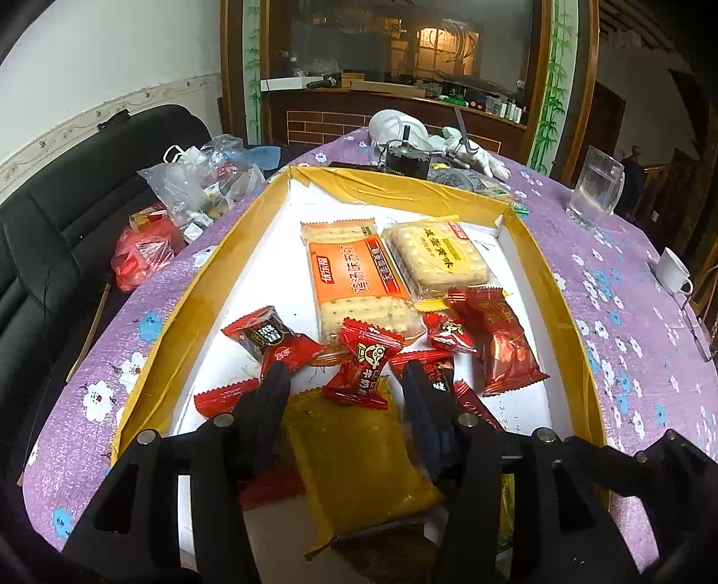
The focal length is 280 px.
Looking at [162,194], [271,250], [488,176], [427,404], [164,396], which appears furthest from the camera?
[162,194]

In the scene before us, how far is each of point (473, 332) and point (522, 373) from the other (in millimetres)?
41

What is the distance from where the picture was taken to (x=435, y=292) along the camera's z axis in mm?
180

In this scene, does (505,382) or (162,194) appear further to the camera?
(162,194)

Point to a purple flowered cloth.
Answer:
(628,342)

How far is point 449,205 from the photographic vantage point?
0.25 m

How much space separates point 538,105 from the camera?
2.443ft

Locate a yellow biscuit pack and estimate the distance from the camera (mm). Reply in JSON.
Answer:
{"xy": [432, 255], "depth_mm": 199}

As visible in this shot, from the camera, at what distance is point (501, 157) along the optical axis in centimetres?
50.6

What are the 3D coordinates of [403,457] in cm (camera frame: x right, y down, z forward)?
(2.4, 6.9, 10.1)

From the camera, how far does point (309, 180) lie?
0.25 meters

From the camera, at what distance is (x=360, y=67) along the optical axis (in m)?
1.02

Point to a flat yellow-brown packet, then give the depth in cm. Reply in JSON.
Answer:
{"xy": [359, 458], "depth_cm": 10.0}

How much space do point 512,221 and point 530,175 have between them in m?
0.38

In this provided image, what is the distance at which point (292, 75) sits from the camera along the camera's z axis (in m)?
1.04

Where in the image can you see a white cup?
[673, 272]

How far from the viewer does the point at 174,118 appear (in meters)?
0.85

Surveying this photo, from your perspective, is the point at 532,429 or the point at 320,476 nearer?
the point at 320,476

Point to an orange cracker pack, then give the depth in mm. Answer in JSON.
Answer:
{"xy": [354, 280], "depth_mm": 175}

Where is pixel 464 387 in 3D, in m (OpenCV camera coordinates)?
(0.069, 0.053, 0.143)

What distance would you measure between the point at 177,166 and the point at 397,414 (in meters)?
1.01

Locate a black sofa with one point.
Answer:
(44, 234)

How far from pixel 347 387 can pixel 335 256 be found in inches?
3.87
